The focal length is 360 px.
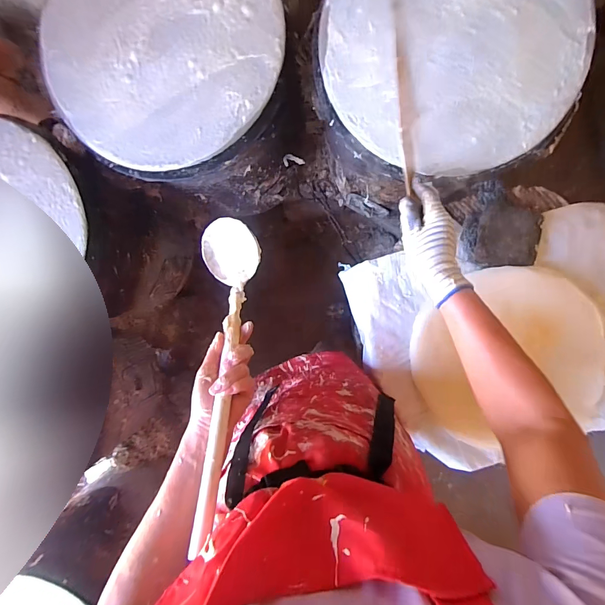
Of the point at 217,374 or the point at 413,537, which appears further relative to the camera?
the point at 217,374

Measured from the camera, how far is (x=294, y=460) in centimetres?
45.9

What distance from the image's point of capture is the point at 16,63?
0.964m

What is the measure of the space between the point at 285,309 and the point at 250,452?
94.7 centimetres

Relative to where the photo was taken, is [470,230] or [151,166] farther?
[470,230]

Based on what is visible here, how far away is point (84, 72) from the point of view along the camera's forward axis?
574mm

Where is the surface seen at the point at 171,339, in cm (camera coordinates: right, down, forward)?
(-47.6, 13.6, 132.0)

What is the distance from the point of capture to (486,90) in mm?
519

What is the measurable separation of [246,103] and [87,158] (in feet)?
1.056

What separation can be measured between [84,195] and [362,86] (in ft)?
1.566

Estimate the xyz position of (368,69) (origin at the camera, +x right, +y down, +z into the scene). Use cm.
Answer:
(9.6, -34.1, 53.2)

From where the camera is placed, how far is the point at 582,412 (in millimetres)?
754

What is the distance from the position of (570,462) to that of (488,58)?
1.727 ft

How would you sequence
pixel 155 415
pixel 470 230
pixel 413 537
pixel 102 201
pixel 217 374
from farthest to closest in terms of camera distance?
pixel 155 415 → pixel 470 230 → pixel 102 201 → pixel 217 374 → pixel 413 537

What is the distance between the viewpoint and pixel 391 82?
529mm

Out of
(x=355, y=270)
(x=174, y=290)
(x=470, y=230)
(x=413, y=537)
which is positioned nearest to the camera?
(x=413, y=537)

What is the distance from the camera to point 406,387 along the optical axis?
30.78 inches

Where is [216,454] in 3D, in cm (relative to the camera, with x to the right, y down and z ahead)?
(-9.8, 17.3, 41.2)

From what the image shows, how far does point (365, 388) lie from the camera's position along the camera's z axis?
0.680 meters

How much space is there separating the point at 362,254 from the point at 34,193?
996 mm

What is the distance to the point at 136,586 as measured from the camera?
0.372 m

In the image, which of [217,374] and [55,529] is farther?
[55,529]

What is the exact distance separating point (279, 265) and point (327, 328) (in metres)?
0.299
